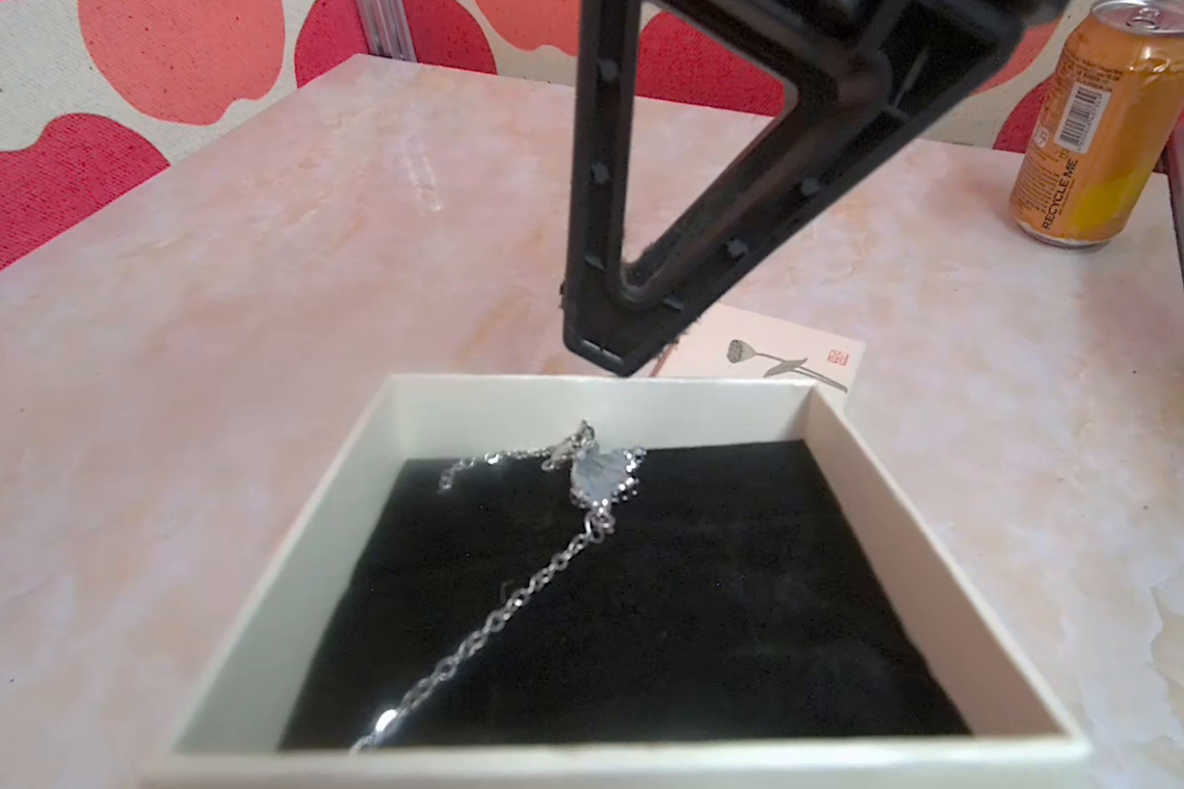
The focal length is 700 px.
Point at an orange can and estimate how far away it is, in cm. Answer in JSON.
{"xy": [1108, 119], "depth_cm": 37.0}
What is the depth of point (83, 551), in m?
0.313
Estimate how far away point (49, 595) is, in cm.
29.8
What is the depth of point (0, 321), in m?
0.430
